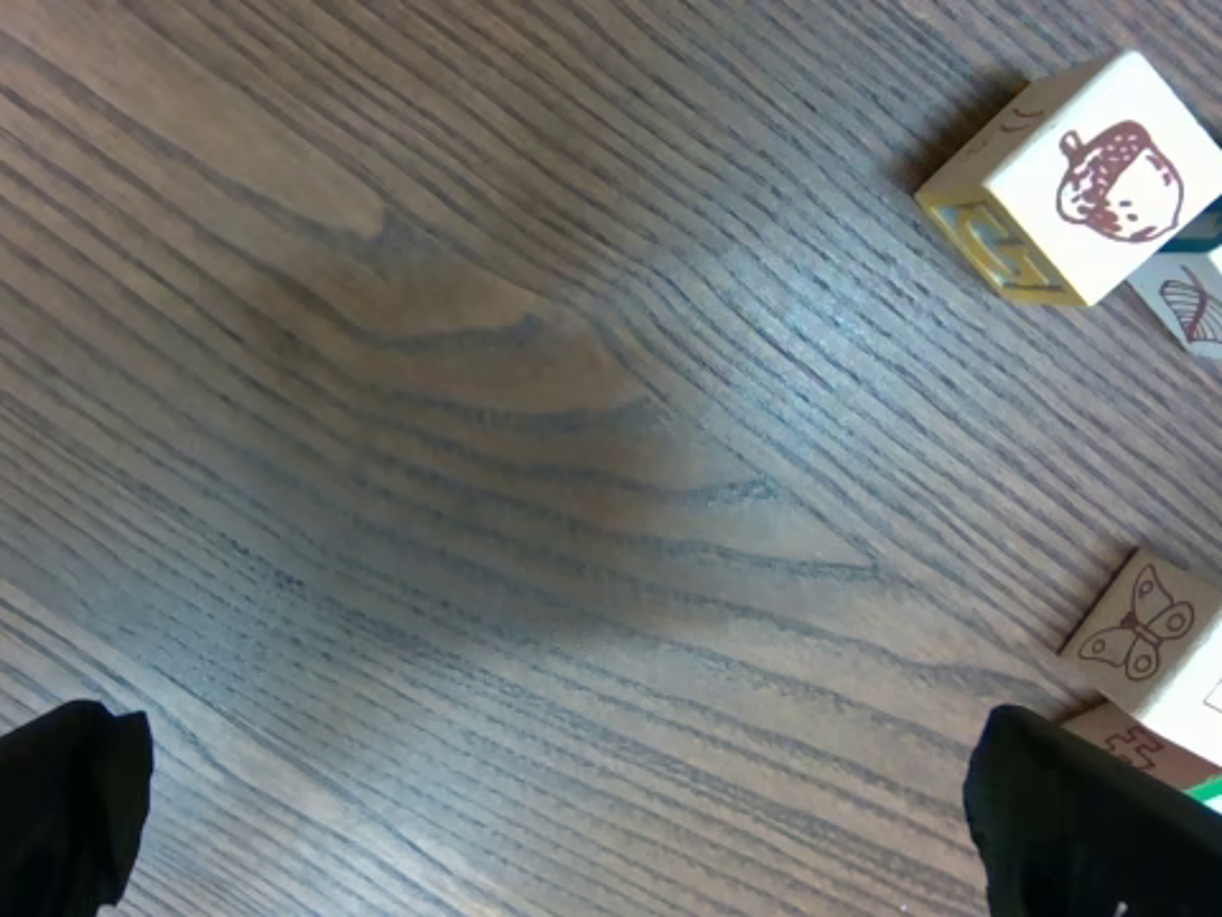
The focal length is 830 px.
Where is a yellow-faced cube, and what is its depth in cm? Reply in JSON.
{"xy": [1093, 169], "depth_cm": 13.8}
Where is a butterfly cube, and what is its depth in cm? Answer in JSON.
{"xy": [1218, 673], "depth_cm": 15.9}
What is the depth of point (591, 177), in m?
0.170
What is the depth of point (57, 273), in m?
0.176
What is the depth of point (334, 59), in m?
0.166
